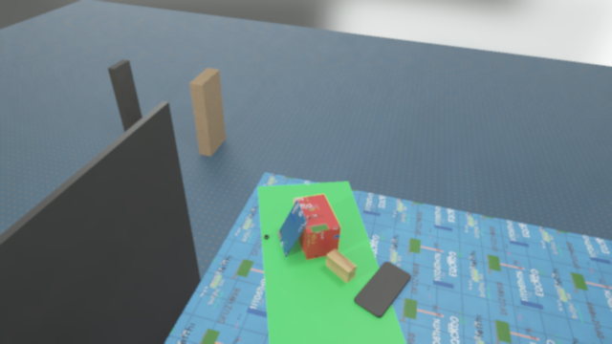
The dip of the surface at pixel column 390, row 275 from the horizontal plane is 0 degrees.
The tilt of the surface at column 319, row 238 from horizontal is 90 degrees.
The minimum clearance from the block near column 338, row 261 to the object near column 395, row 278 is 32 mm.
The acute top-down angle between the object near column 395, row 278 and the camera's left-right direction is 51 degrees.
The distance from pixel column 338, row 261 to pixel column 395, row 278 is 141 mm.
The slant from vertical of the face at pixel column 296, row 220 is 25 degrees.
